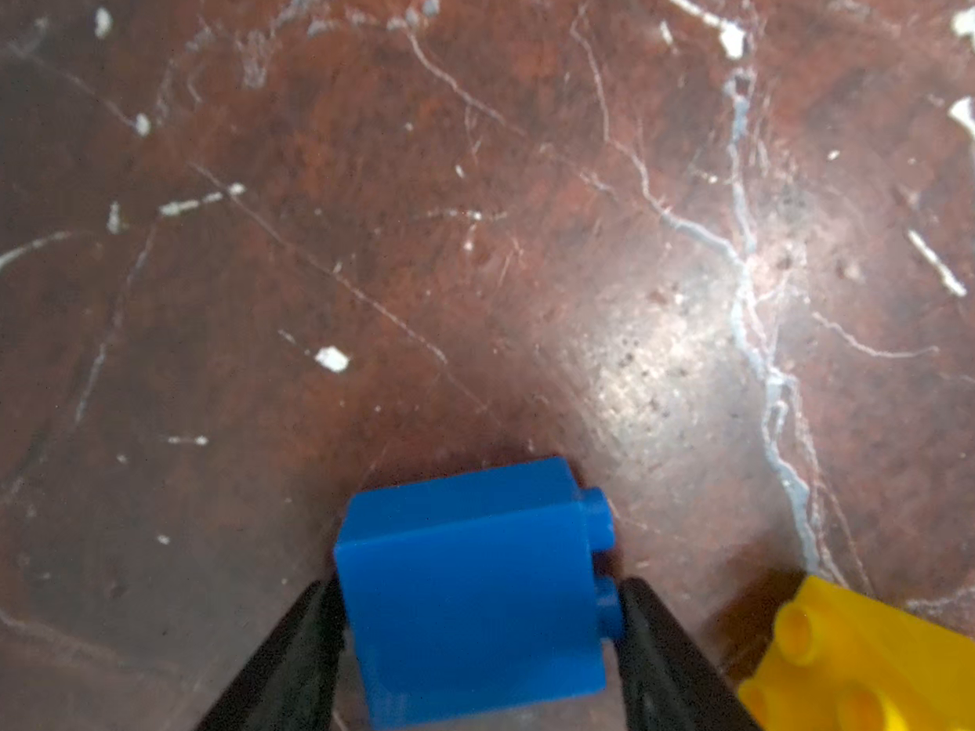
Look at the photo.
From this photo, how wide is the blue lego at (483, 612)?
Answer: 3.9 cm.
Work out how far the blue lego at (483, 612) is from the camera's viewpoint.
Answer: 8.3 cm.
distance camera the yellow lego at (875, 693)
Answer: 7.7 cm.
